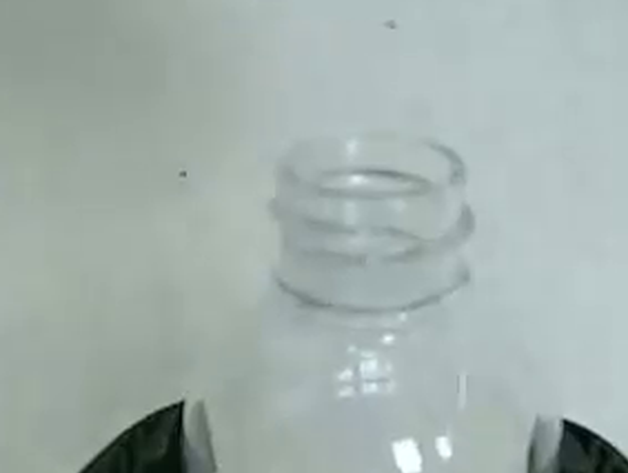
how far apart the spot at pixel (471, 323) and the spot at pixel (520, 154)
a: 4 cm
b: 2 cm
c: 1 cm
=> a
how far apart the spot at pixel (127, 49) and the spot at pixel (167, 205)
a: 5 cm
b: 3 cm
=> b
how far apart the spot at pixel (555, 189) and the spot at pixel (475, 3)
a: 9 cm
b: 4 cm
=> b
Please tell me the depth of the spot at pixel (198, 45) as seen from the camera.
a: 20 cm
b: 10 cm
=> a
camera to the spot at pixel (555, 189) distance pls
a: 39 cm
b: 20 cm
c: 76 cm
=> b
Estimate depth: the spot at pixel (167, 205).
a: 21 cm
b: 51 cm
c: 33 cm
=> a
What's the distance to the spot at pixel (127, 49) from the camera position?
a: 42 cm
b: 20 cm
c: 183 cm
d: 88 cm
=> b
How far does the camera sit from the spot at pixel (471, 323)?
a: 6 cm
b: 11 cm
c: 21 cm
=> c
